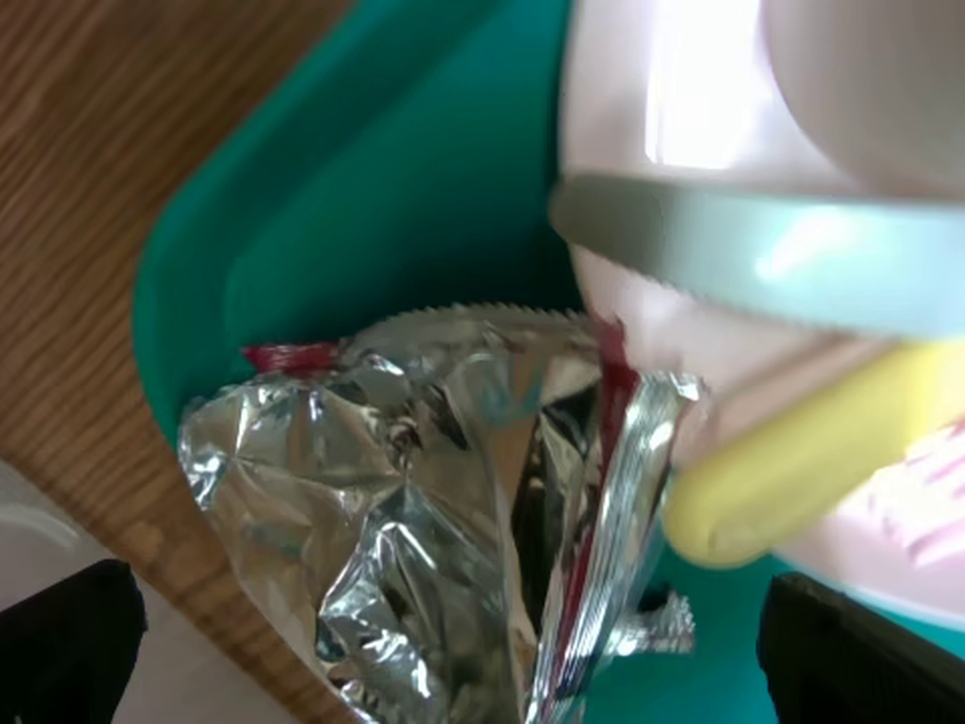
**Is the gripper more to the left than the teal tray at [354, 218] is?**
nope

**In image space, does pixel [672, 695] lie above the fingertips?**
nope

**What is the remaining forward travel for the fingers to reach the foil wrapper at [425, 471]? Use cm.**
3

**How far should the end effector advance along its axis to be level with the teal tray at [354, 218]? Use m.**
0.07

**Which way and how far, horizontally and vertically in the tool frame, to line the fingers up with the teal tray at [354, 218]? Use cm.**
left 2, up 4

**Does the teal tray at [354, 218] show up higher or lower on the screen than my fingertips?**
higher

